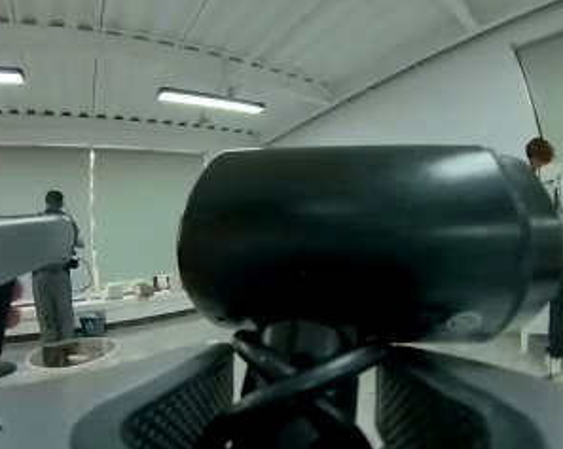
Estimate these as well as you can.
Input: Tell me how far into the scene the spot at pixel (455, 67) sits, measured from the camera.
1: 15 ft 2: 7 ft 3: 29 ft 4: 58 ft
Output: 2
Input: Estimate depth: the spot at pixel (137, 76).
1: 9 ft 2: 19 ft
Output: 1
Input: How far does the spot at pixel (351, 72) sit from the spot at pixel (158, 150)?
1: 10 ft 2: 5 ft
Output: 1
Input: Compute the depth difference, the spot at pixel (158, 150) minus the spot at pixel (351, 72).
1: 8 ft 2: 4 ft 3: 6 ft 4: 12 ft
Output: 2
